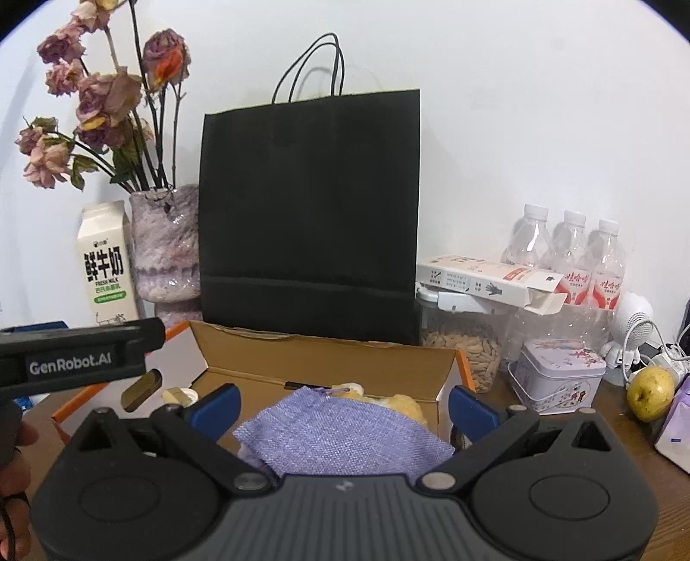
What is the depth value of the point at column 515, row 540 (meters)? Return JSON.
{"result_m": 0.04}
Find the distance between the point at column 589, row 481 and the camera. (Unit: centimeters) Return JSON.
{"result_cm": 4}
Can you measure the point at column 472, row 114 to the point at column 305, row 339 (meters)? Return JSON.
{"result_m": 0.35}
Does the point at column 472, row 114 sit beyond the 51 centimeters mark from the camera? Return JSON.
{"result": false}
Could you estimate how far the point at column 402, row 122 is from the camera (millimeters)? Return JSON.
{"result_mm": 253}
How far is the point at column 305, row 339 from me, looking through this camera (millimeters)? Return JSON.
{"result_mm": 346}
